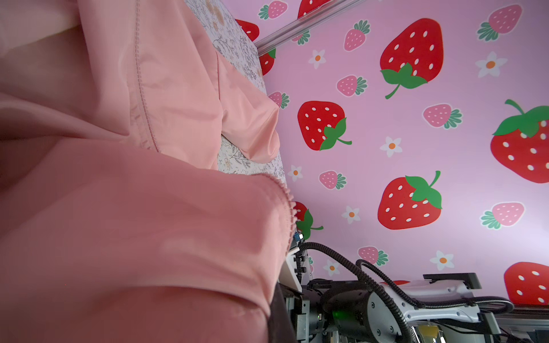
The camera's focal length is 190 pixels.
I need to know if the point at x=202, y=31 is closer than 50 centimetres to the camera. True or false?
True
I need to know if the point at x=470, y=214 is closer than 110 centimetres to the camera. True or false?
True
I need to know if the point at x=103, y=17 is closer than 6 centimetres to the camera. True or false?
False
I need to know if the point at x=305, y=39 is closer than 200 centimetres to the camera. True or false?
True
